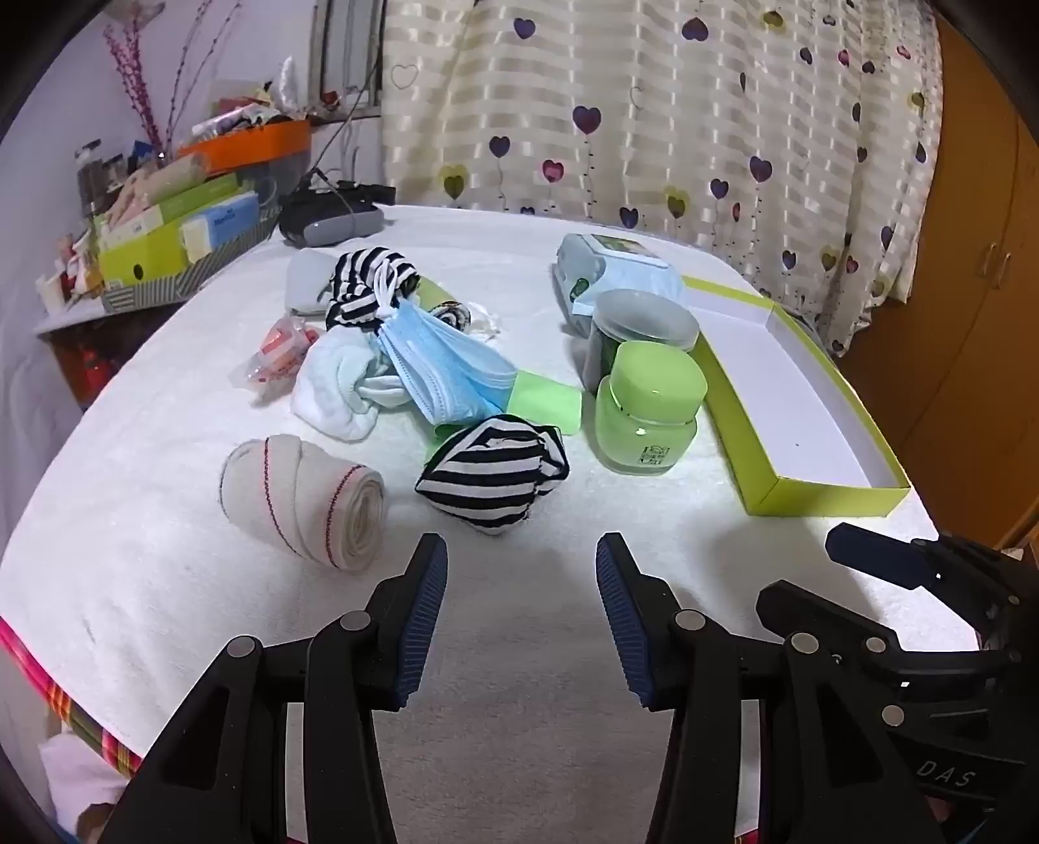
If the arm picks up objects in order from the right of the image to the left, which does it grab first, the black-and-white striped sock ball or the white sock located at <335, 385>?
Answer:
The black-and-white striped sock ball
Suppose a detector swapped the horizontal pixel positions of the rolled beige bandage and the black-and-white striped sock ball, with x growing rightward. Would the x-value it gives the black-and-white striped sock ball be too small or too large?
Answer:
Too small
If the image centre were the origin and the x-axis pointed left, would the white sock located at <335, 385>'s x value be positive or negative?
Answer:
Positive
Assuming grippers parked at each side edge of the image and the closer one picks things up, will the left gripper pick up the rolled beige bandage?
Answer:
Yes
